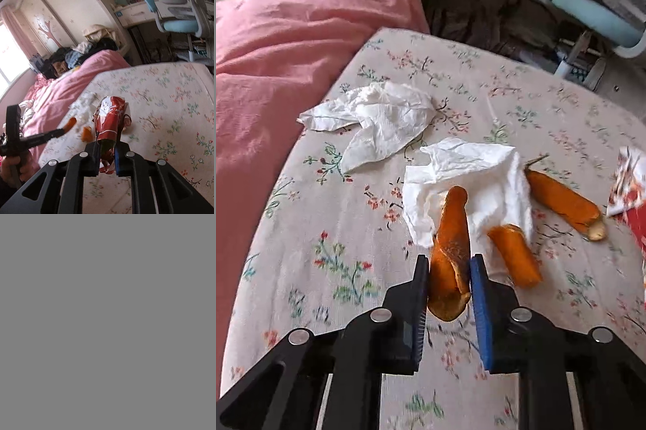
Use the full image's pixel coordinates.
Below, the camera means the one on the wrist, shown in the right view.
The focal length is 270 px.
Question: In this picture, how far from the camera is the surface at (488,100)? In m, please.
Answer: 0.282m

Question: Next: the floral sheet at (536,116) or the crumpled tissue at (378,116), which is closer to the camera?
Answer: the crumpled tissue

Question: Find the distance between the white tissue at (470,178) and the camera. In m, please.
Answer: 0.186m

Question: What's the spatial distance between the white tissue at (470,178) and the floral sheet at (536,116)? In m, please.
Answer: 0.169m

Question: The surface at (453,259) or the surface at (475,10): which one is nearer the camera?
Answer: the surface at (453,259)

